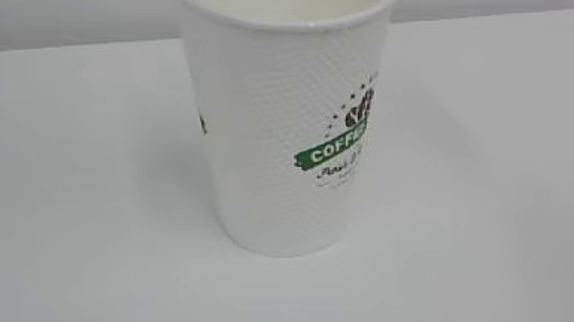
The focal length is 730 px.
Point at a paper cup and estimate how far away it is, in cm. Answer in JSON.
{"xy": [287, 6], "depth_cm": 31.2}
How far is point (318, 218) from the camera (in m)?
0.309
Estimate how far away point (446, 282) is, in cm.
31.8
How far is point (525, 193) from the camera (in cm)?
37.4
